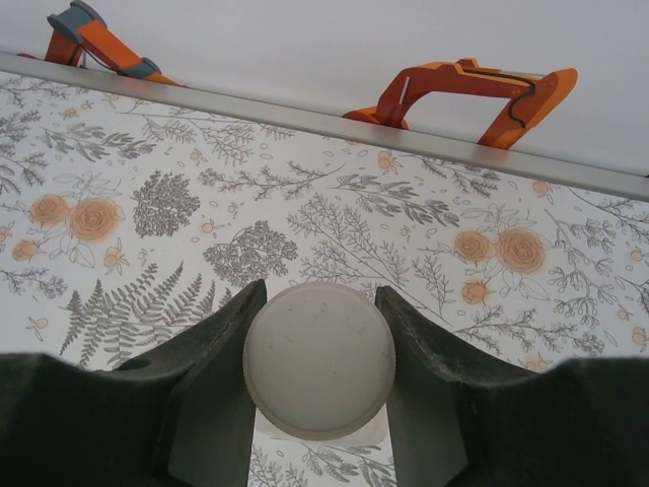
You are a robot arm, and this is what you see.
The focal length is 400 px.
Input: If depth is the z coordinate along the optical axis, pointing away from the lens, is the depth of the rail at x=303, y=119 lower than that of the white bottle cap at x=318, y=358?
Output: no
Input: Compared with the rail at x=303, y=119, does the white bottle cap at x=318, y=358 need the focus ring turned more toward minimum focus?
Output: yes
Input: If the photo were a map with north at the top, would the rail at x=303, y=119 be south of the white bottle cap at x=318, y=358?
Output: no
